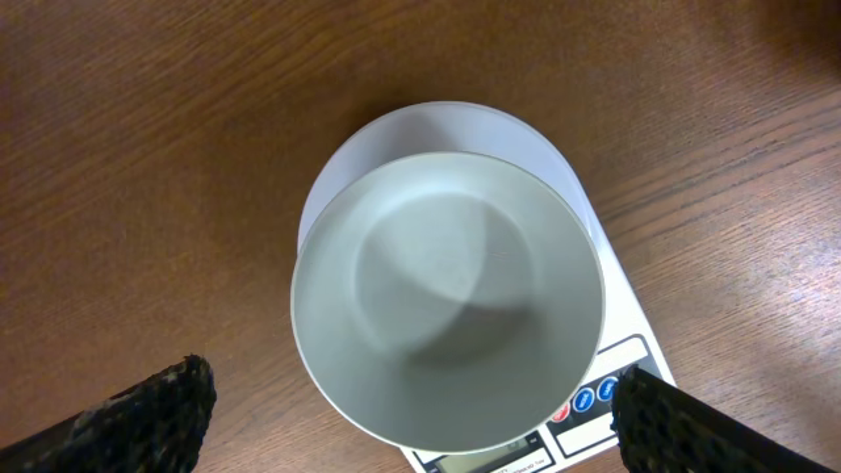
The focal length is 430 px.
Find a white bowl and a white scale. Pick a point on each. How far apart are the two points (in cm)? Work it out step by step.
White bowl: at (448, 288), depth ≈ 20.7 cm
White scale: at (436, 125), depth ≈ 19.7 cm
Offset in the image plane ≈ 7.6 cm
Depth offset = 20.7 − 19.7 = 1.0 cm
Distance = √(offset in the image plane² + depth offset²) = √(7.6² + 1.0²) = 7.7 cm
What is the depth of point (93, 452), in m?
0.061
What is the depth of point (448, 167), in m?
0.172
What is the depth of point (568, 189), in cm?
20.3
